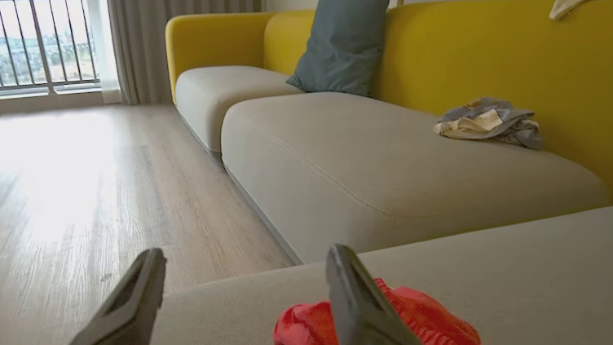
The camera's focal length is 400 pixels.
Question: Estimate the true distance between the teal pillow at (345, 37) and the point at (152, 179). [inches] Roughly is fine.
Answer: I get 37 in.

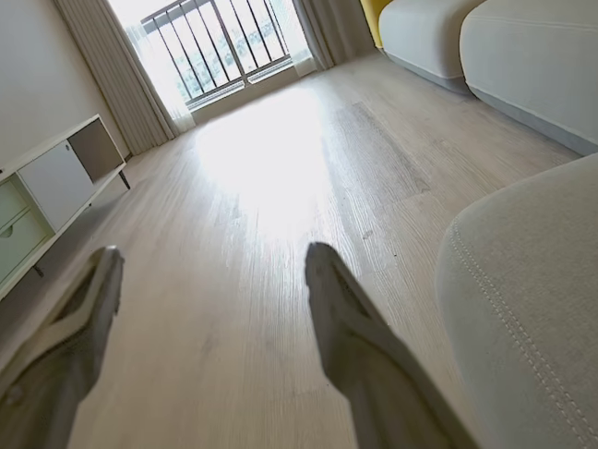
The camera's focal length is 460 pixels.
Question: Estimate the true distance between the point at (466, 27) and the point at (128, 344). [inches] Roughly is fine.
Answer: I get 53 in.

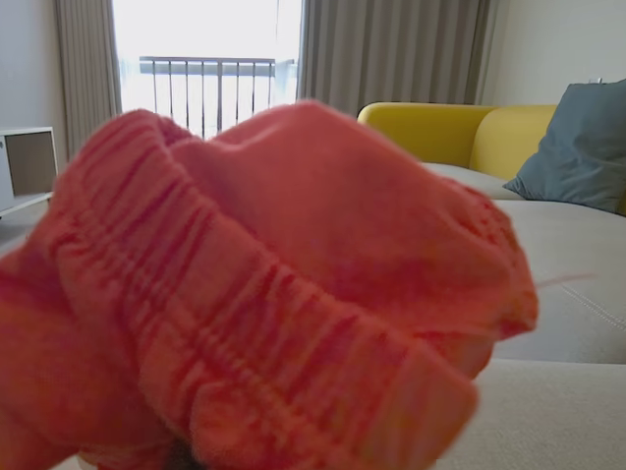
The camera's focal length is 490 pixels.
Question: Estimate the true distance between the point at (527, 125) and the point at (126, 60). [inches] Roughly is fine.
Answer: I get 99 in.

